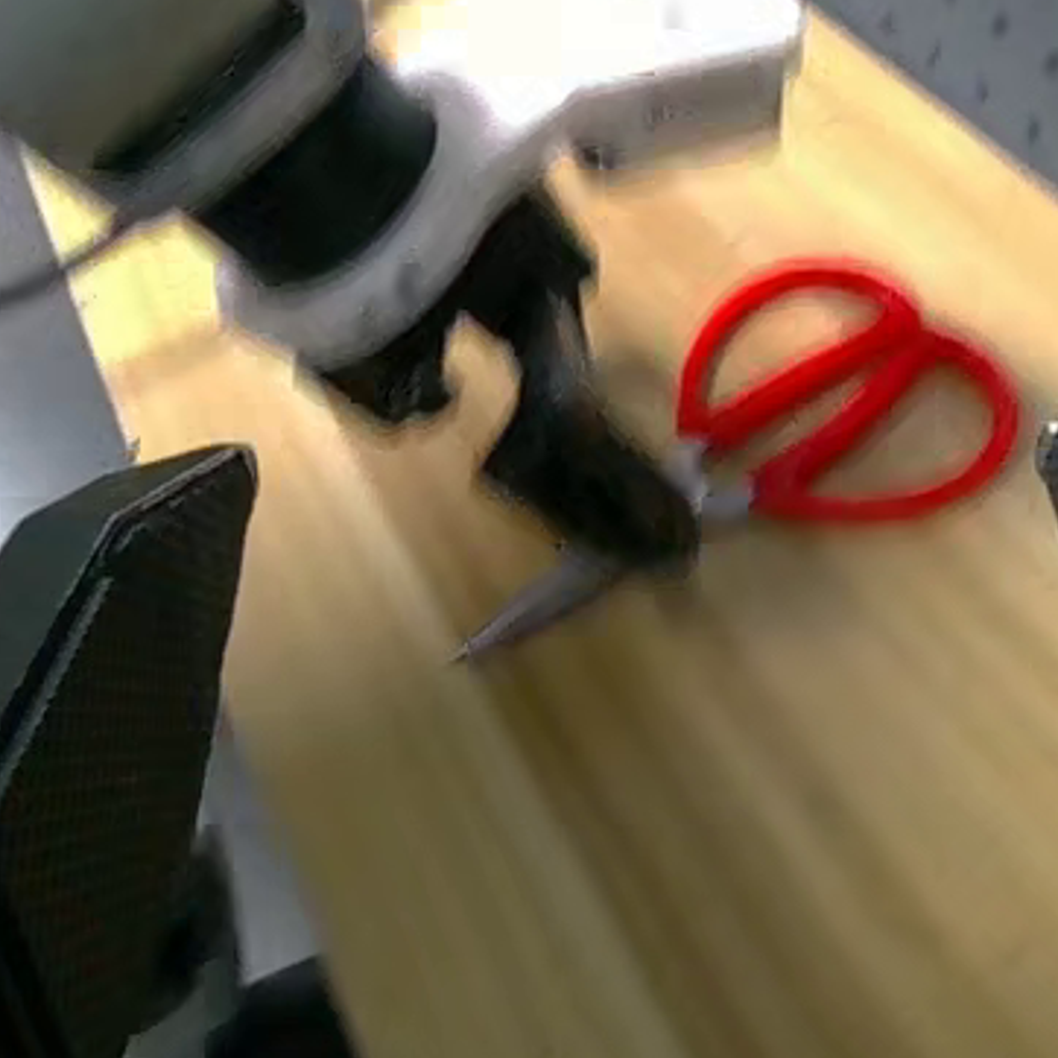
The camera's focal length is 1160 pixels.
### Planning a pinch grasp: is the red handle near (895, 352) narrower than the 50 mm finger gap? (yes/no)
no

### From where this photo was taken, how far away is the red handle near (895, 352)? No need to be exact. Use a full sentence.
Along the camera's viewing axis, the red handle near (895, 352) is 33 cm out.

